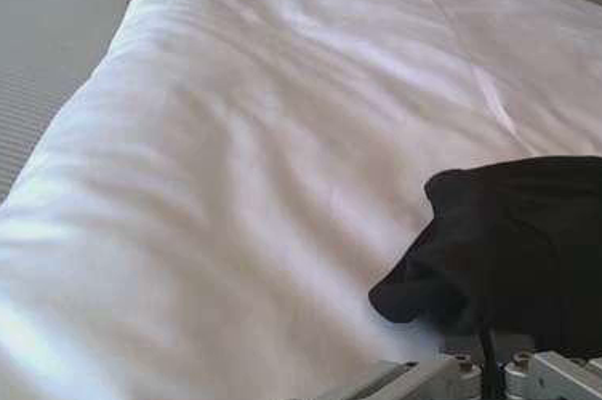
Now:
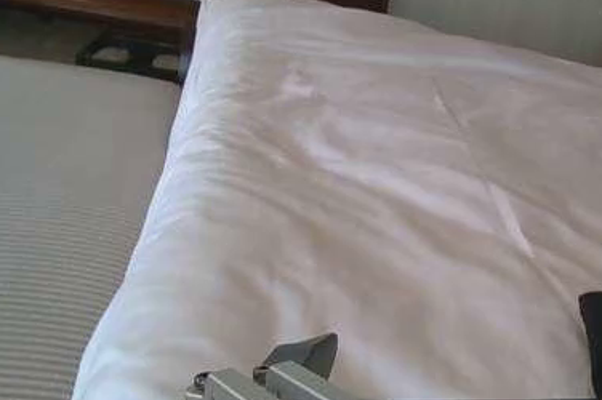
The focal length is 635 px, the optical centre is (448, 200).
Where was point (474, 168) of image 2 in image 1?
[458, 51]
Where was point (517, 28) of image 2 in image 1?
out of view
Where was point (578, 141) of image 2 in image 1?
[567, 51]
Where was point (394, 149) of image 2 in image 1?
[375, 25]
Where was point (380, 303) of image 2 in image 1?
[348, 148]
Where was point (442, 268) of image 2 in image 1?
[418, 129]
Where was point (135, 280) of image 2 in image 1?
[75, 96]
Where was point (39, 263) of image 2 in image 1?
out of view
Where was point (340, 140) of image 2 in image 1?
[317, 9]
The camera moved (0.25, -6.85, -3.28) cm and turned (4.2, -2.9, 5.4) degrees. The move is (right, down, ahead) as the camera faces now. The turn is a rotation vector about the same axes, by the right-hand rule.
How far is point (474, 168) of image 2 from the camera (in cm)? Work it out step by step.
Match in image 1: (458, 51)
Lens distortion: small
With the camera's turn undone = (458, 51) rotated by (-4.2, 2.9, -5.4) degrees = (478, 97)
Shift in y = 97 - 168 = -71 px
Pixels from centre = 97 - 200 = -103 px
Depth = (focal length × move down - pixels from centre × move ahead) / shift = (635 × (-6.85) - (-103) × (-3.28)) / (-71) = (-4349.75 - 337.84) / (-71) = -4687.59 / (-71) = 66.0 cm
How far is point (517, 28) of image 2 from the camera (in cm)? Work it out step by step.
Match in image 1: out of view, so can't triangulate
Depth ≈ 348.7 cm
